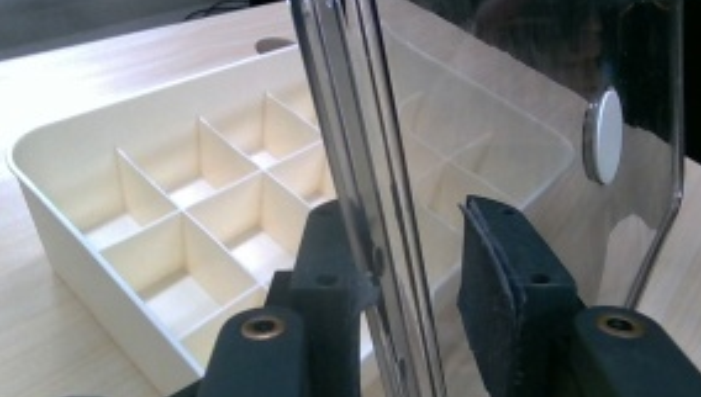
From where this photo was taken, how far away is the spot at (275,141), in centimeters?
39.7 cm, roughly.
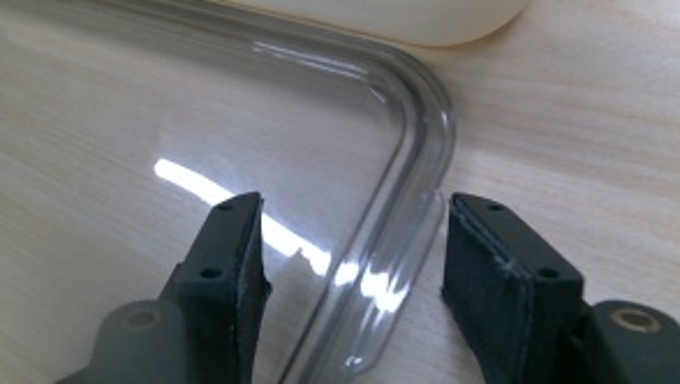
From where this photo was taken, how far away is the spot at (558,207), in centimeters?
11.6 cm, roughly.
